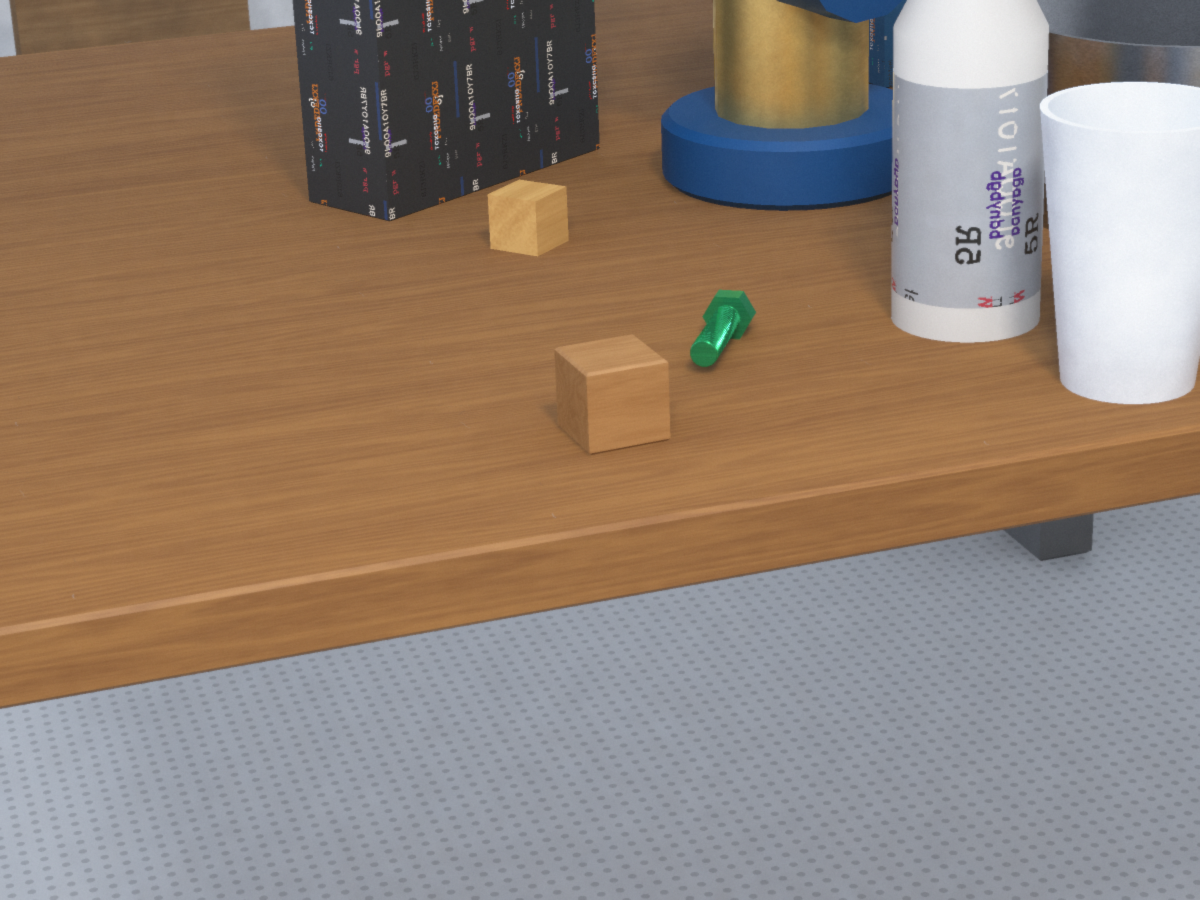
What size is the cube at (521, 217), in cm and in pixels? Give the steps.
Actual size ≈ 3.7 cm
Edges: (489, 219), (567, 216)
Size in the image = √((567 − 489)² + (219 − 216)²) = 78 px
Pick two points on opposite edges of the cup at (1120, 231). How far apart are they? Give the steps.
Actual size ≈ 12.9 cm
Edges: (1120, 82), (1120, 403)
Size in the image = 403 − 82 = 321 px
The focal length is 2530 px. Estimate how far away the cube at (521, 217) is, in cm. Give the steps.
Depth = focal length × actual size / size in the image = 2530 × 3.7 / 78 = 120.0 cm
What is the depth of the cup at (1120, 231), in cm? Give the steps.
Depth = focal length × actual size / size in the image = 2530 × 12.9 / 321 = 101.7 cm
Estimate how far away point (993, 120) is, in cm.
102.8
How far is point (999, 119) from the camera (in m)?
1.029
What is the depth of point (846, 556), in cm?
94.2
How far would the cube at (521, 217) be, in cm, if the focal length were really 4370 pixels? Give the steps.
Depth = focal length × actual size / size in the image = 4370 × 3.7 / 78 = 207.3 cm
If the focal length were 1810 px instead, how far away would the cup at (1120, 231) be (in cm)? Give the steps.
Depth = focal length × actual size / size in the image = 1810 × 12.9 / 321 = 72.7 cm
